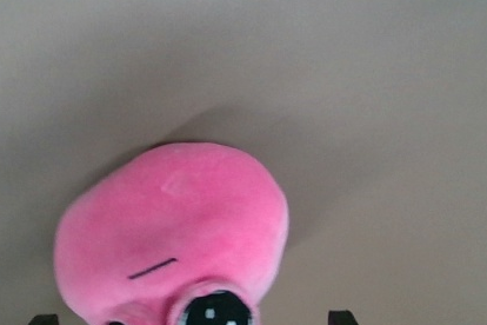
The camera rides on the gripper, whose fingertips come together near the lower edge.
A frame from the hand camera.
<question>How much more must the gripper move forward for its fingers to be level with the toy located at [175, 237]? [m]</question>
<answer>Looking down the gripper's axis, the fingertips are behind the toy located at [175, 237] by 0.142 m.</answer>
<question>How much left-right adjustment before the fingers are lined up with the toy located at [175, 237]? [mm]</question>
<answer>The left-right offset of the toy located at [175, 237] with respect to the end effector is 21 mm left.</answer>
